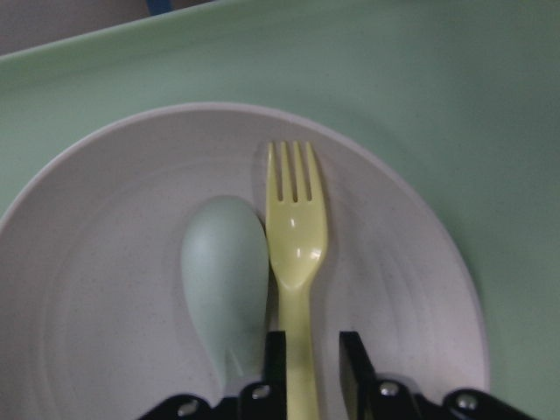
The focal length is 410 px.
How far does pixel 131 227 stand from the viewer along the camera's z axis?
172mm

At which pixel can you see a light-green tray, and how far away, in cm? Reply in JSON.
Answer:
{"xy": [437, 106], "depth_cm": 17.0}

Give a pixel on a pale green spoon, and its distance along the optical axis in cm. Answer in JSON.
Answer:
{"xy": [223, 280], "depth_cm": 15.8}

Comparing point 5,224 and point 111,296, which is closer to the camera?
point 5,224

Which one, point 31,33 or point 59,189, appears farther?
point 31,33

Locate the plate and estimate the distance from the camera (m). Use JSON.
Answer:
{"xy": [115, 349], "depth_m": 0.180}

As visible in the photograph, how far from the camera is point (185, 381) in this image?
0.178 m

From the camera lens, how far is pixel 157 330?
179 mm

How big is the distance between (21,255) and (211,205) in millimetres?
77

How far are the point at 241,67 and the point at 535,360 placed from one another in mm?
175

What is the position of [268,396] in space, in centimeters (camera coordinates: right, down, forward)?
(-0.3, 5.0, 10.9)

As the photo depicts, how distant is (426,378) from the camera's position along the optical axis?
162mm

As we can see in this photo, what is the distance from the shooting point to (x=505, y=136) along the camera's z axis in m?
0.168

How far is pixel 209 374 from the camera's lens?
177mm

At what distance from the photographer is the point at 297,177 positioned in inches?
6.34

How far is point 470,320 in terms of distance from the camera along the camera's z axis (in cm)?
14.7

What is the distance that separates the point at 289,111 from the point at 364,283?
80 millimetres

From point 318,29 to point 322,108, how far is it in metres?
0.033

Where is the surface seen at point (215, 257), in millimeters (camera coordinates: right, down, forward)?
(-25, 18, 158)

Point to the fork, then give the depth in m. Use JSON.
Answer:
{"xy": [297, 262], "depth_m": 0.163}
